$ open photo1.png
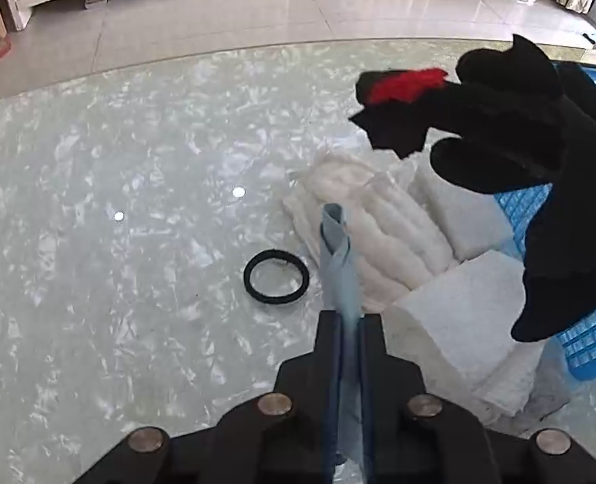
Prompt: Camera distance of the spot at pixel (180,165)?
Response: 14.0 in.

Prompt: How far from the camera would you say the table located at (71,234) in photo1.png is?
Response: 12.4 in.

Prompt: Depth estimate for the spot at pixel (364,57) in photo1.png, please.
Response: 17.7 in.

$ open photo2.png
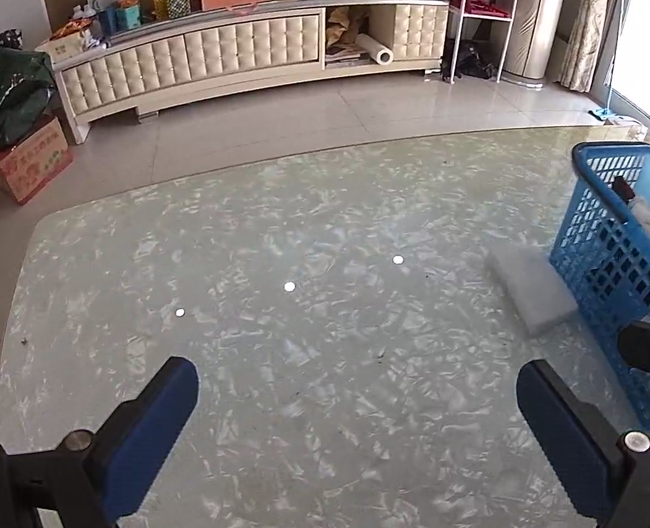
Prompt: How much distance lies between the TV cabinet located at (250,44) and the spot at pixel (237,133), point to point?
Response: 14.9 in.

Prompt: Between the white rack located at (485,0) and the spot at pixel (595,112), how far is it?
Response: 32.0 in.

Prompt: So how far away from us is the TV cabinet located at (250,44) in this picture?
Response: 50.1 in.

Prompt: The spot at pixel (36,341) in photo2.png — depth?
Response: 11.4 in.

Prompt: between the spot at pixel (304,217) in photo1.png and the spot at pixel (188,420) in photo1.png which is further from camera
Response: The spot at pixel (304,217) in photo1.png.

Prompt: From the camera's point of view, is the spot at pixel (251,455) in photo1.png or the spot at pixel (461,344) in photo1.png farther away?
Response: The spot at pixel (461,344) in photo1.png.

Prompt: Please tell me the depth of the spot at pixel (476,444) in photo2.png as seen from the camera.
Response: 9.4 in.

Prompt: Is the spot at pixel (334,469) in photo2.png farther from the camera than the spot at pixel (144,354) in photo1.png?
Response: No.

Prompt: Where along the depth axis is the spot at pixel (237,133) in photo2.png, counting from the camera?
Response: 50.1 in.

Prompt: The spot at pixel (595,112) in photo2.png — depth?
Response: 57.6 in.

